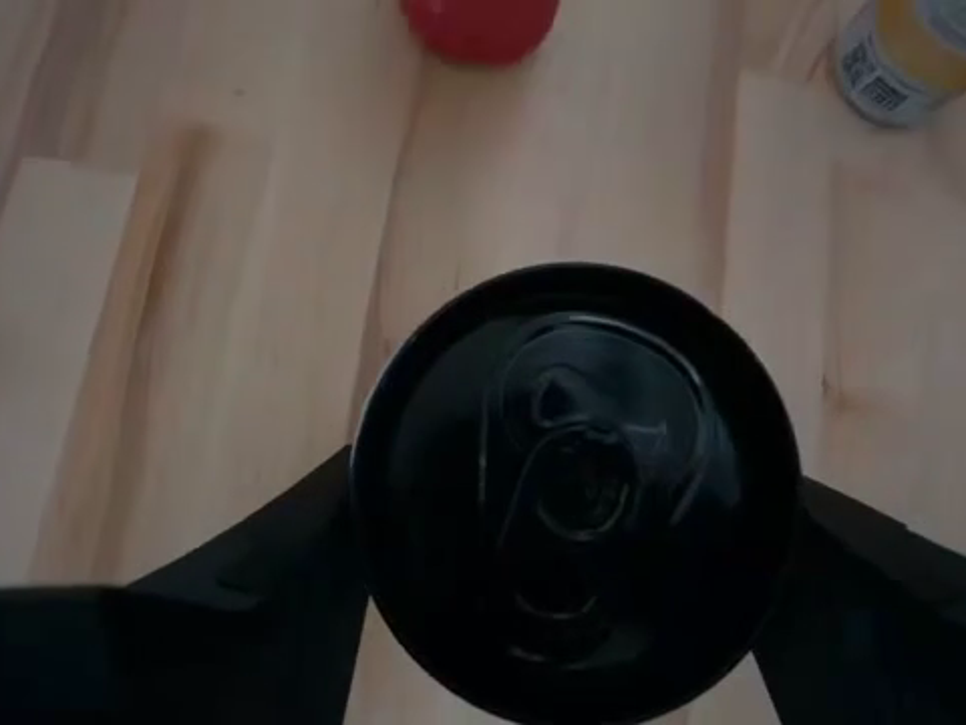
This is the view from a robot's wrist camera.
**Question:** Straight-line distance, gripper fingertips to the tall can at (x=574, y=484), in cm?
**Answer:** 2.4 cm

